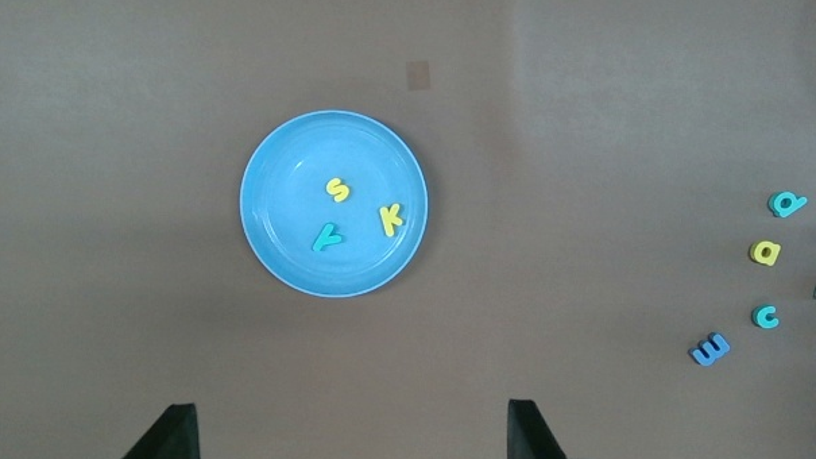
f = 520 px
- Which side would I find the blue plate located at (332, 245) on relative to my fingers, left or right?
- Left.
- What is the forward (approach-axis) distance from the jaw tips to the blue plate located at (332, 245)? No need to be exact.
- About 0.41 meters.
